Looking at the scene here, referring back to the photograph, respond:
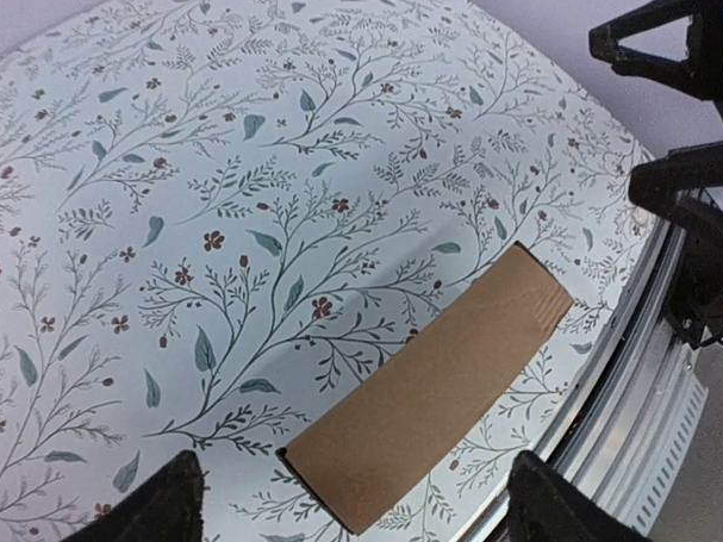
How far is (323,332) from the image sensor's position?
0.918 ft

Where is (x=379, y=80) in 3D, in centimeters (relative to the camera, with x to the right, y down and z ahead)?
(2.0, -20.3, 40.1)

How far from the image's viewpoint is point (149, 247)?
0.912 ft

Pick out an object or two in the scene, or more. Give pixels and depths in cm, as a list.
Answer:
- metal rail (627, 396): 30.7 cm

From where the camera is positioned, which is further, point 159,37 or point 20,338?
point 159,37

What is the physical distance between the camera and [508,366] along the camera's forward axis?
0.195m

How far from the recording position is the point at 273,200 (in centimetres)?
31.5

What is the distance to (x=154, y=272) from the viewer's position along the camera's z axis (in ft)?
0.891

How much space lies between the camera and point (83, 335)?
241mm

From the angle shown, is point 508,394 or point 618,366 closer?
point 508,394

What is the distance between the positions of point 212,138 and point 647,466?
49.5 cm

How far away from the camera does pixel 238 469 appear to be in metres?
0.231

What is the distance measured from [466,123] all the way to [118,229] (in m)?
0.347

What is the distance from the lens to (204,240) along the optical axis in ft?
0.950

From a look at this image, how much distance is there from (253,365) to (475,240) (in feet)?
0.683

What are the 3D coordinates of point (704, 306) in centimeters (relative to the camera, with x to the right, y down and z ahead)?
(40.8, 4.3, 36.4)

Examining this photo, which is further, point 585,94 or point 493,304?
point 585,94

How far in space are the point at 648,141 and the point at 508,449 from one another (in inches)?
20.25
